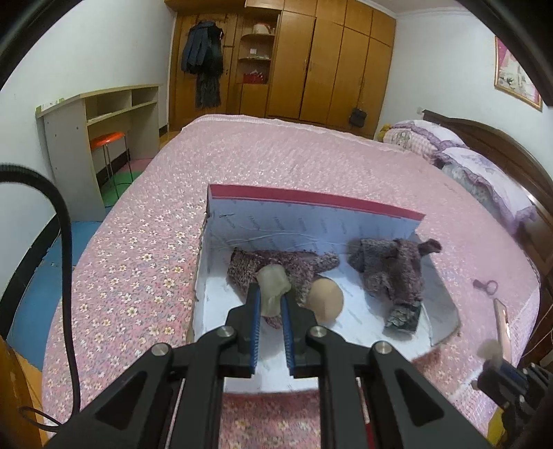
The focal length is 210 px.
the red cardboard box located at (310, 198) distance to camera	208 millimeters
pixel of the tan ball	(326, 301)
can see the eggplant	N
